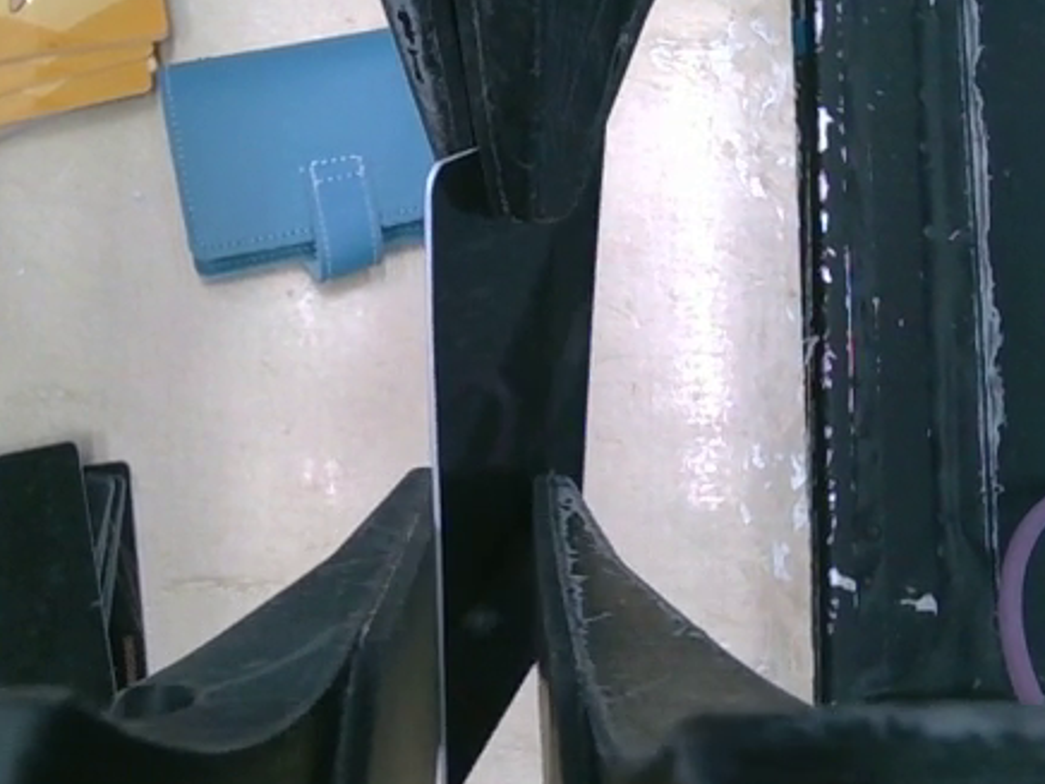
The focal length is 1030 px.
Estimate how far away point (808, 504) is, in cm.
36.8
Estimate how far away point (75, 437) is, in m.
0.34
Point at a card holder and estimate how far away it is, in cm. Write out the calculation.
Position in the image: (300, 147)
Edge pixels: (283, 46), (321, 280)
Apparent size = √((321 - 283)² + (280 - 46)²) = 237 px
Physical size ≈ 8.4 cm
Distance from the camera = focal length · physical size / apparent size = 1030 · 8.4 / 237 = 36.5 cm
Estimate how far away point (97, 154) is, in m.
0.36
